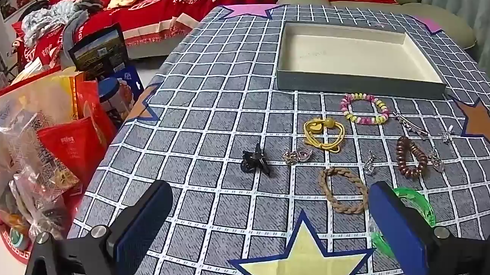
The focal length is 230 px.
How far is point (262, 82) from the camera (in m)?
0.380
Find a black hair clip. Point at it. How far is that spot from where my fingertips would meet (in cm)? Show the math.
Where the fingertips would meet: at (269, 175), depth ≈ 13.1 cm
Black hair clip: at (252, 159), depth ≈ 25.2 cm
Forward = object depth - fingertip depth = 25.2 - 13.1 = 12.1 cm
Right of the fingertips ≈ -1.8 cm
Down from the fingertips ≈ 1.4 cm
Straight-line distance = √(forward² + right² + down²) = √(12.1² + (-1.8)² + 1.4²) = 12.3 cm
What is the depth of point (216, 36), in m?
0.533
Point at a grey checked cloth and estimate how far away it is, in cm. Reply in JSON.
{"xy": [217, 101], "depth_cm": 35.2}
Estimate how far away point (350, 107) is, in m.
0.329
